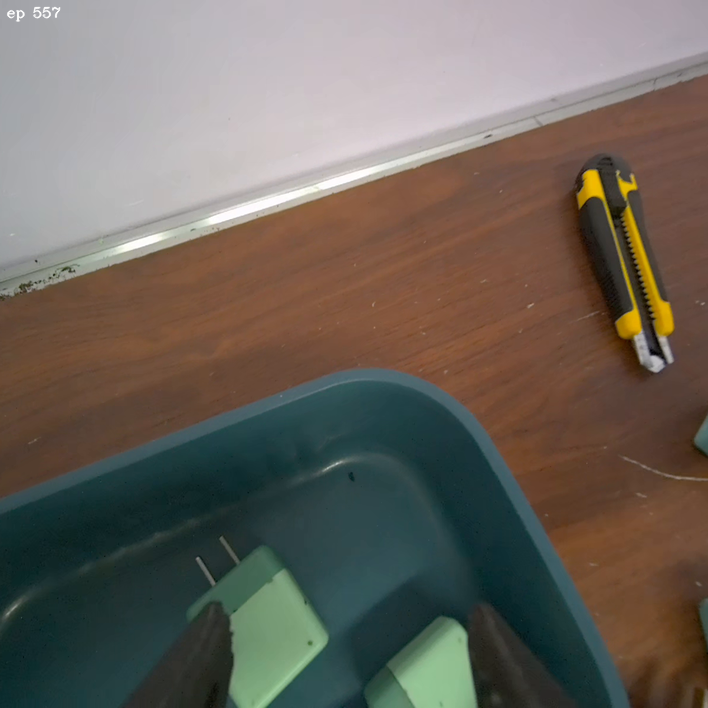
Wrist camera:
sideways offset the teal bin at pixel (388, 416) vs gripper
0.021 meters right
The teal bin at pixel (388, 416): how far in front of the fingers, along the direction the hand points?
about 0.092 meters
